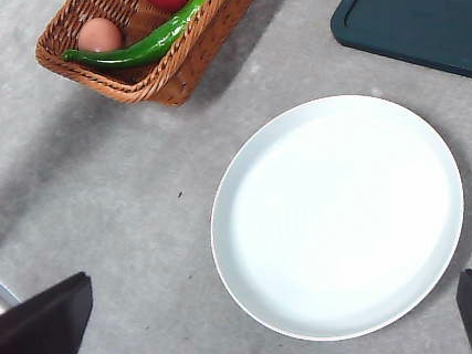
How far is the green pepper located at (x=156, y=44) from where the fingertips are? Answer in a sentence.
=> Measured from the fingertips, the green pepper located at (x=156, y=44) is 0.413m away.
